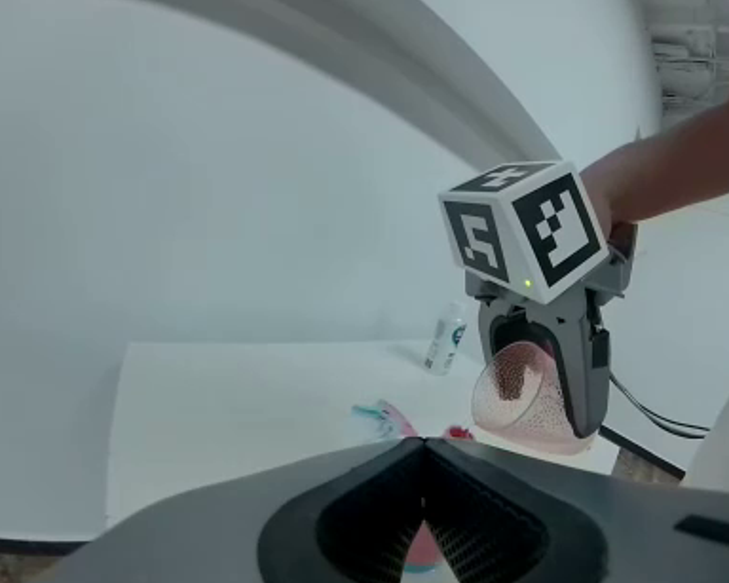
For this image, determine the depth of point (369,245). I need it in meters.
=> 0.701
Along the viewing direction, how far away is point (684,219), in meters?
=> 1.407
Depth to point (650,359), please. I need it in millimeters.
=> 1540
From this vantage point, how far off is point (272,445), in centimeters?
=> 33.5
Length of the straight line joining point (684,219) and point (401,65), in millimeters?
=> 2606
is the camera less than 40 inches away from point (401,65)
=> yes
